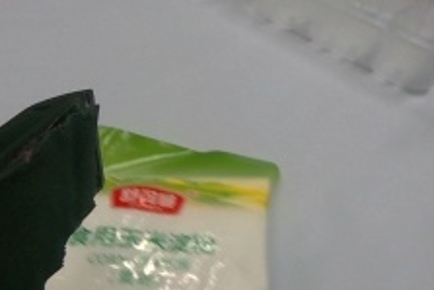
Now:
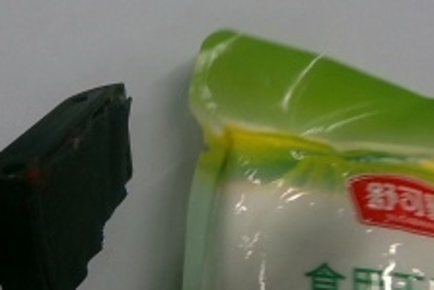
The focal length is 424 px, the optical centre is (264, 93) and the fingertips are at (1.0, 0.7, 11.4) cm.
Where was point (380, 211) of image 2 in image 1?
[126, 201]
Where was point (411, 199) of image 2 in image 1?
[149, 196]
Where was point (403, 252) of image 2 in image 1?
[134, 220]
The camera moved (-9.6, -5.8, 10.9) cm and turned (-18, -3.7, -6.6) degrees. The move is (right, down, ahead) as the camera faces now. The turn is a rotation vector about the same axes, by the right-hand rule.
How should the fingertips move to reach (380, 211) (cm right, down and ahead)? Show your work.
In image 1: (126, 201)
Lens distortion: small
With the camera's turn undone = (126, 201) rotated by (18, 3.7, 6.6) degrees = (155, 51)
Shift in x = 155 - 380 = -225 px
Pixels from centre = 155 - 264 = -109 px
Depth = (focal length * move right - pixels from centre * move ahead) / shift = (424 * (-9.6) - (-109) * 10.9) / (-225) = (-4070.4 - (-1188.1)) / (-225) = -2882.3 / (-225) = 12.8 cm
Right of the camera = (x - centre x) * depth / focal length = (380 - 264) * 12.8 / 424 = 3.5 cm
Down from the camera = (y - centre y) * depth / focal length = (211 - 93) * 12.8 / 424 = 3.6 cm
From the fingertips = (right, down, depth) - fingertips = (3.5, 3.6, 12.8) - (1.0, 0.7, 11.4) = (2.5, 2.9, 1.4) cm
Between the fingers? no
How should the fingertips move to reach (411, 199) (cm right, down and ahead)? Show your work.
In image 1: (149, 196)
Lens distortion: small
With the camera's turn undone = (149, 196) rotated by (18, 3.7, 6.6) degrees = (177, 49)
Shift in x = 177 - 411 = -234 px
Pixels from centre = 177 - 264 = -87 px
Depth = (focal length * move right - pixels from centre * move ahead) / shift = (424 * (-9.6) - (-87) * 10.9) / (-234) = (-4070.4 - (-948.3)) / (-234) = -3122.1 / (-234) = 13.3 cm
Right of the camera = (x - centre x) * depth / focal length = (411 - 264) * 13.3 / 424 = 4.6 cm
Down from the camera = (y - centre y) * depth / focal length = (199 - 93) * 13.3 / 424 = 3.3 cm
From the fingertips = (right, down, depth) - fingertips = (4.6, 3.3, 13.3) - (1.0, 0.7, 11.4) = (3.6, 2.6, 1.9) cm
Between the fingers? no
